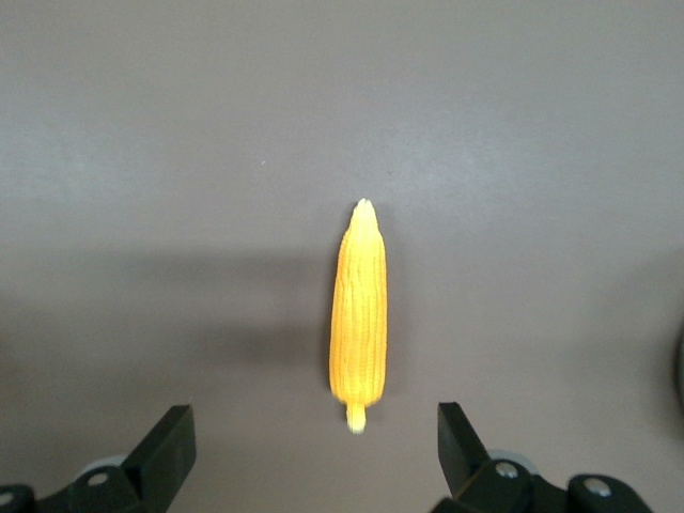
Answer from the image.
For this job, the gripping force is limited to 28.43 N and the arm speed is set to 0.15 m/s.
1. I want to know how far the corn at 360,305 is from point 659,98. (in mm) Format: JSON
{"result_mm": 316}
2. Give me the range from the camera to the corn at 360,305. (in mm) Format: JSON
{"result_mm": 336}
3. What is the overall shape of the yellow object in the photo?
Elongated, with tapered ends
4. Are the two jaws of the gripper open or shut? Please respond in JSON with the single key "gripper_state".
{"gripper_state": "open"}
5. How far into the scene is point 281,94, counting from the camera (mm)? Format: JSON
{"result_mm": 365}
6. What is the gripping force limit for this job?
The gripping force limit for this job is 28.43 N.
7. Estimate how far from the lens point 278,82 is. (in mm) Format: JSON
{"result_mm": 365}
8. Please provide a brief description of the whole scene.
A single yellow ear of corn lies on a plain grey surface, with soft shadows around it. Two black gripper jaws are visible along the lower edge of the view, and part of a dark object appears at the right edge.
